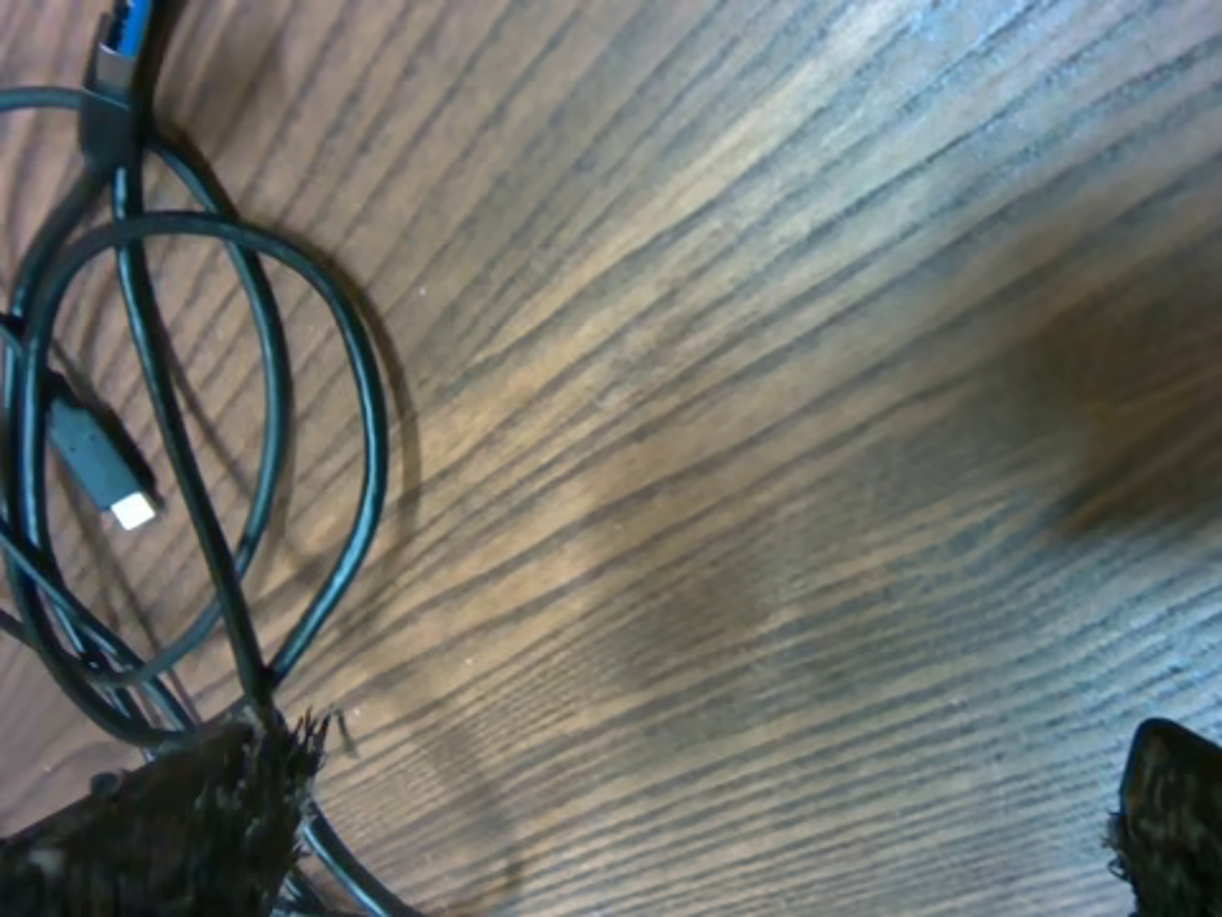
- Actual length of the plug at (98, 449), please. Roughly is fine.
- 4 cm.
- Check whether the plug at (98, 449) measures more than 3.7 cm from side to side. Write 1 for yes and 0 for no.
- 0
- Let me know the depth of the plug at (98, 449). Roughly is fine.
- 20 cm.
